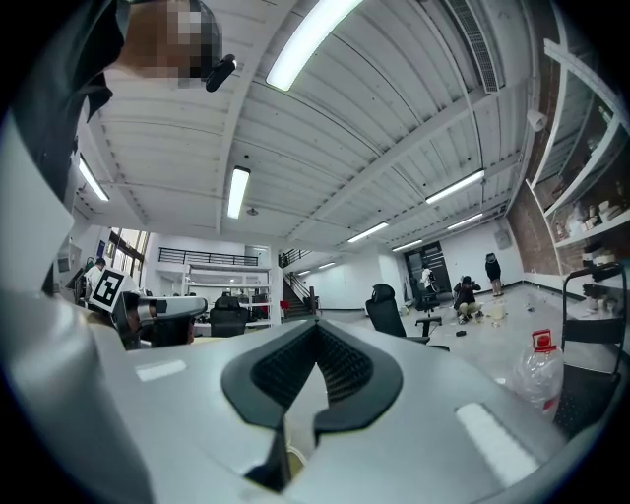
How much distance separates the camera from the spot at (230, 141)? No need to be exact.
=> 1.3 metres
Could you figure out which of the spot at (278, 244) and the spot at (362, 115) is farther away?
=> The spot at (278, 244)
Tell me which of the spot at (235, 234) and the spot at (417, 197) sits nearer to the lens.
=> The spot at (417, 197)
What's the depth of the spot at (329, 222) in this frame? No need to be exact.
=> 3.7 metres
Range to the spot at (409, 144)? No need to be exact.
=> 1.5 metres
